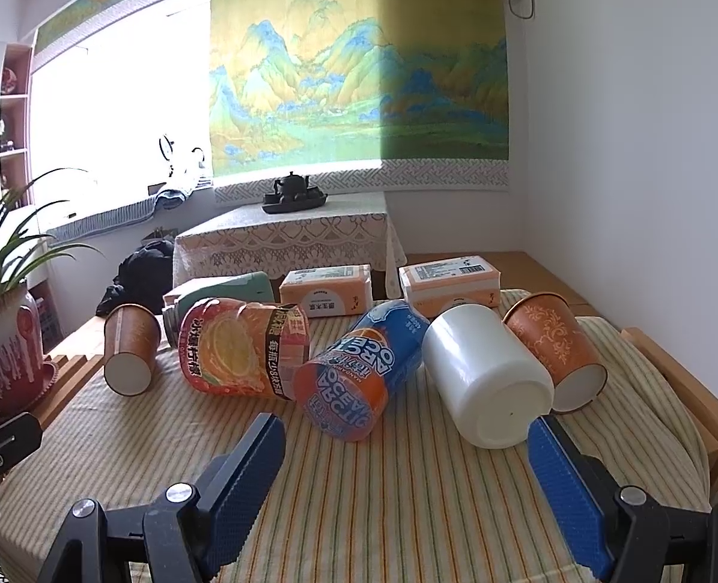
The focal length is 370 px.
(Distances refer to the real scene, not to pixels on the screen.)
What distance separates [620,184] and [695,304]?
0.481 m

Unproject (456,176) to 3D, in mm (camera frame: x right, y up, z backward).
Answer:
(473, 577, -1736)

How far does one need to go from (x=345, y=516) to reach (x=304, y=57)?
6.189ft

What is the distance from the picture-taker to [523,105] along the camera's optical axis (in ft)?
5.142

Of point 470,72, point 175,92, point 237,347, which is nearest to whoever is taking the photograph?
point 237,347

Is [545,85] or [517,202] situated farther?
[517,202]

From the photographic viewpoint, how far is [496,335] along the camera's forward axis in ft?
0.814

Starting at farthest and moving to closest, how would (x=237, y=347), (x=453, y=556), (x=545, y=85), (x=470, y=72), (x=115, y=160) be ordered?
(x=115, y=160), (x=470, y=72), (x=545, y=85), (x=237, y=347), (x=453, y=556)

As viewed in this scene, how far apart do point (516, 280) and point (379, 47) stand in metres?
1.287

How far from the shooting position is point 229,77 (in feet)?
5.216

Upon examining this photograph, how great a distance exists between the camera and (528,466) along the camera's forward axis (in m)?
0.208

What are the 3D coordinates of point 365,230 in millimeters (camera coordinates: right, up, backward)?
(16, 183, -1110)

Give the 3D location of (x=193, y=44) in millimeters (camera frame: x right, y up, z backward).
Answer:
(-964, 1381, -1577)

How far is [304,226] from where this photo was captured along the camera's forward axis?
1.122 m

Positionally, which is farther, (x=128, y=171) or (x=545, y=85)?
(x=128, y=171)

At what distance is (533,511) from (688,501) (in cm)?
11.6

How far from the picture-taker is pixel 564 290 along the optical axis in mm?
1324

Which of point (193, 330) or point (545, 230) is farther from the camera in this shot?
point (545, 230)

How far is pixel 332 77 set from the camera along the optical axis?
5.192 ft

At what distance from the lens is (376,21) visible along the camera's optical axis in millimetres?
1458

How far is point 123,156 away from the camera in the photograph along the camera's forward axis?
6.495 ft

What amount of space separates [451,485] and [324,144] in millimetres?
1740

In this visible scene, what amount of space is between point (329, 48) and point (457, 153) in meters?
0.831
